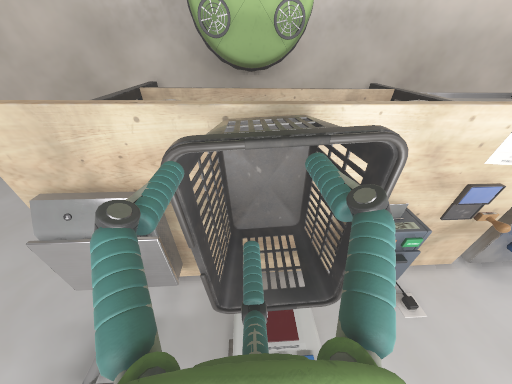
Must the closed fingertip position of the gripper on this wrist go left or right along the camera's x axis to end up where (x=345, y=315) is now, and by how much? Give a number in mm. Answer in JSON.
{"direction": "right", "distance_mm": 30}

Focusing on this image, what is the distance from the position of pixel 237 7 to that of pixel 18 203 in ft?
5.27

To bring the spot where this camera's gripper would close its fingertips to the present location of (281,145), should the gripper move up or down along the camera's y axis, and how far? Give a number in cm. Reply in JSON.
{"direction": "up", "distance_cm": 5.8}

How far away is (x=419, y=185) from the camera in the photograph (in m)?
0.56

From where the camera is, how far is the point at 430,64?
1.16 metres

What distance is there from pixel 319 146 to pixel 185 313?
700 mm

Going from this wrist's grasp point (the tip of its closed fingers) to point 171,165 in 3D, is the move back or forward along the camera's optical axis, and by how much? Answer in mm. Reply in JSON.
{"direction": "back", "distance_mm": 21}

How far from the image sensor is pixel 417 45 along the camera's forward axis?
1103 millimetres

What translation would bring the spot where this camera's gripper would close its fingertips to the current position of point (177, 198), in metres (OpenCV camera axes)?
(-0.096, 0.002, 0.117)

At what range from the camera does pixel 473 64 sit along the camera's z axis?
117.7 centimetres

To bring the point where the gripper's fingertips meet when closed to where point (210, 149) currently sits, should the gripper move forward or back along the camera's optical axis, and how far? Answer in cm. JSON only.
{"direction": "forward", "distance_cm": 7.7}

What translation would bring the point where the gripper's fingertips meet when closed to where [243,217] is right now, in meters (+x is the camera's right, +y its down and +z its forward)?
(-0.033, 0.072, 0.461)

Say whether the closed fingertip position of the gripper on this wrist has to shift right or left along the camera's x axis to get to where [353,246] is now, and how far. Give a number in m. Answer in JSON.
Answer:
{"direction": "right", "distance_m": 0.039}

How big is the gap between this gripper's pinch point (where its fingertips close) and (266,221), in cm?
48.7

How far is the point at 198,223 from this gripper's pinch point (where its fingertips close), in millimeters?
208

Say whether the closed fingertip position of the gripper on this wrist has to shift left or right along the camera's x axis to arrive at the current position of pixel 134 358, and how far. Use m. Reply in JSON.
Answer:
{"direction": "left", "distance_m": 0.024}

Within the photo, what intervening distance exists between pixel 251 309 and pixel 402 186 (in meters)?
0.62

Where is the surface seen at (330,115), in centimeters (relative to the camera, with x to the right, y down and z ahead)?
(16.7, -17.2, 42.7)

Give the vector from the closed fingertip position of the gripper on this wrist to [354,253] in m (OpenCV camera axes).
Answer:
(0.038, 0.014, -0.067)

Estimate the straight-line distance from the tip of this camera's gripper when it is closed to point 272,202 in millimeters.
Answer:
436
